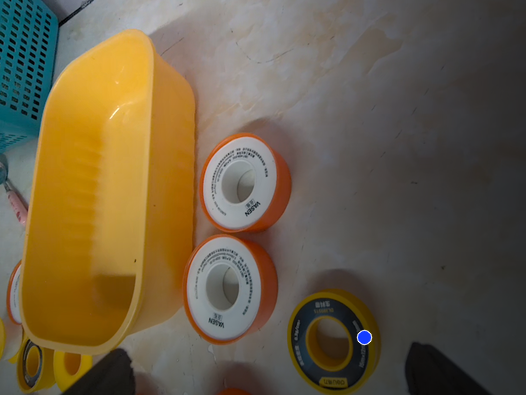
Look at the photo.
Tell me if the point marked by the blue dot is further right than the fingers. Yep
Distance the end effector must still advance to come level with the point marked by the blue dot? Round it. About 6 centimetres
